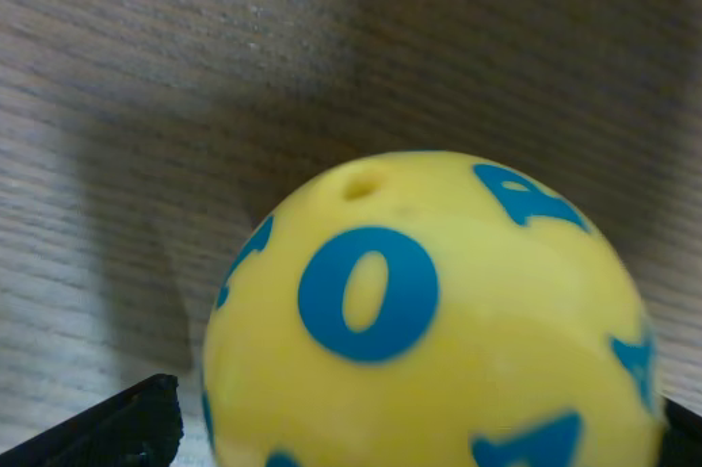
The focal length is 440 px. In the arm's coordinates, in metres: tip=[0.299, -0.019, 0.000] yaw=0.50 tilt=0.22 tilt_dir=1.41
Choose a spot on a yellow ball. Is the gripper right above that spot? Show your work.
Yellow ball: pixel (430, 349)
Where the gripper would land: (375, 367)
Error right in the image ≈ 0.002 m
Error up in the image ≈ 0.030 m
Image right, in the arm's axes = (cos(yaw), sin(yaw)) = (cos(0.50), sin(0.50)) = (0.878, 0.479)
Image up, in the arm's axes = (-sin(yaw), cos(yaw)) = (-0.479, 0.878)
Move = error right × image right + error up × image up = 0.002 × (0.878, 0.479) + 0.030 × (-0.479, 0.878) = (-0.013, 0.027) m
Target = tip + move = (0.299, -0.019) + (-0.013, 0.027) = (0.286, 0.008) m
Length of the move = √((-0.013)² + 0.027²) = 0.030 m
Lined up (within 0.02 m)? 0.030 ≥ 0.02, so no
